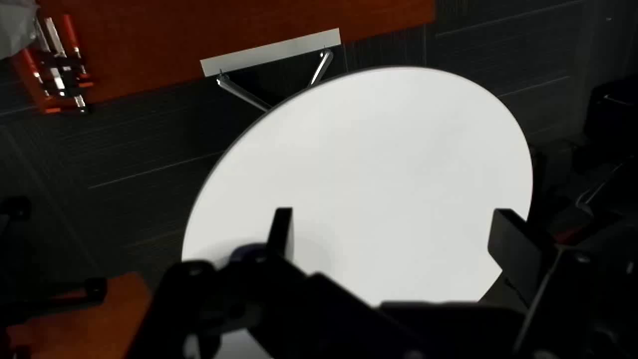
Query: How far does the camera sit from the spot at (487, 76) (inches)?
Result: 51 in.
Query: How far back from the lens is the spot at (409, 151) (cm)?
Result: 53 cm.
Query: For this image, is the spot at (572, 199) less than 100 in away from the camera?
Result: Yep.
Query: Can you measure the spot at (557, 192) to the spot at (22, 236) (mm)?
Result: 1998 mm.
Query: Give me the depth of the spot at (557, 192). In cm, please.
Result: 159 cm.
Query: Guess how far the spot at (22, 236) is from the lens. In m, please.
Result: 1.12 m.
